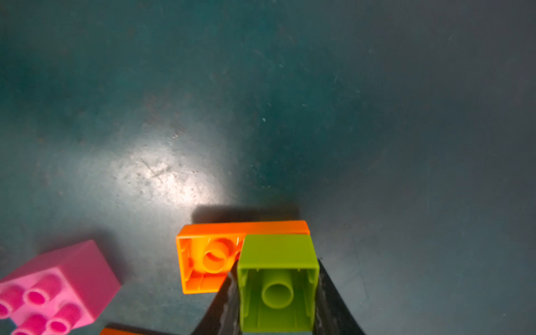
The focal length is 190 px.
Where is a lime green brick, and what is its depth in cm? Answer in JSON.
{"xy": [278, 263], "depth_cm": 7.7}
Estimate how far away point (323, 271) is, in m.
0.083
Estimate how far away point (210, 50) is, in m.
0.086
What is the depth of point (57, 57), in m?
0.082
